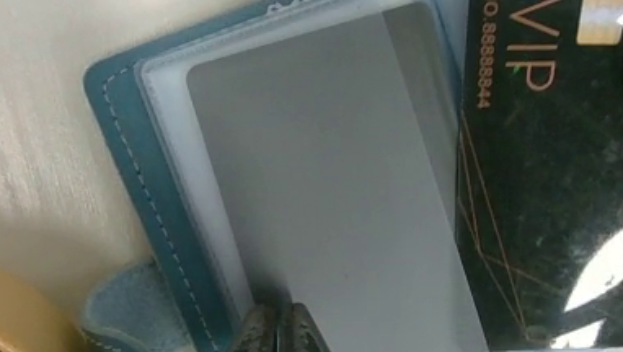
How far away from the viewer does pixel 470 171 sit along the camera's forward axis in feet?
0.500

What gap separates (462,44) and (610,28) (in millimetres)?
29

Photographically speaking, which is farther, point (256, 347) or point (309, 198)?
point (309, 198)

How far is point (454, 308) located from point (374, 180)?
3.4cm

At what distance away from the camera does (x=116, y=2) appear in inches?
5.69

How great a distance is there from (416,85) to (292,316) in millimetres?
55

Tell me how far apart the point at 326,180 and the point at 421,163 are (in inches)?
0.83

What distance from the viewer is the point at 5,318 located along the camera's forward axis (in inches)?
4.24

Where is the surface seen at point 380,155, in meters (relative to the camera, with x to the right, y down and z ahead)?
(0.014, -0.004, 0.148)

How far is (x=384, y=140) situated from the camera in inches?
5.82

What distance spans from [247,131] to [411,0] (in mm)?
44

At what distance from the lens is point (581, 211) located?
0.501 feet

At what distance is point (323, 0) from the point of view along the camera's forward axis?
0.146 meters

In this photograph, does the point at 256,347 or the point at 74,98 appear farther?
the point at 74,98

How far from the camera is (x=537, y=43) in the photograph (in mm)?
146

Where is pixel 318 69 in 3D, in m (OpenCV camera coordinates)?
(0.001, -0.021, 0.144)

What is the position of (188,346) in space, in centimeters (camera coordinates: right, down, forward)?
(-2.7, 3.7, 14.9)

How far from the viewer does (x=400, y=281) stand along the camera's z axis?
150 mm

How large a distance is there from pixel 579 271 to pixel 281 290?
0.066m

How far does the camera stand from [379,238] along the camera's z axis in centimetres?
14.8
